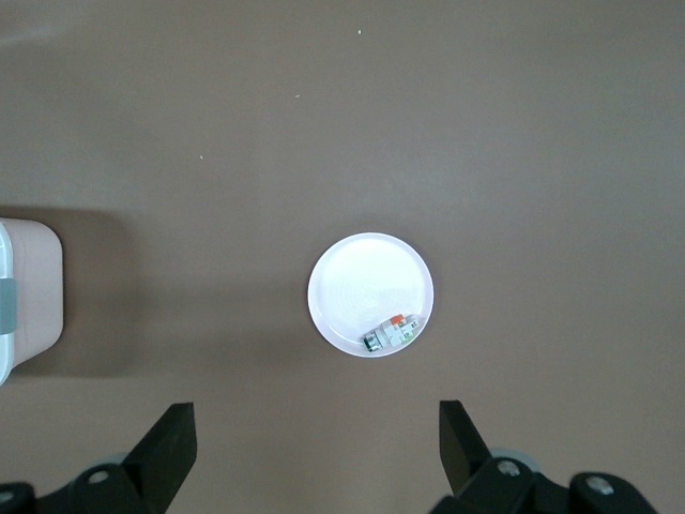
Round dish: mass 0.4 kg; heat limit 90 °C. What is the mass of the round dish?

0.4 kg

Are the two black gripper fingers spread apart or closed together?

Spread apart

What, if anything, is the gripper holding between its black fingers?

The gripper isn't holding anything.

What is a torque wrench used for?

It is used to tighten a bolt or nut to a set torque.

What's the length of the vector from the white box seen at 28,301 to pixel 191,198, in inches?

9.7

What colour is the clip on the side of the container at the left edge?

Greyish blue

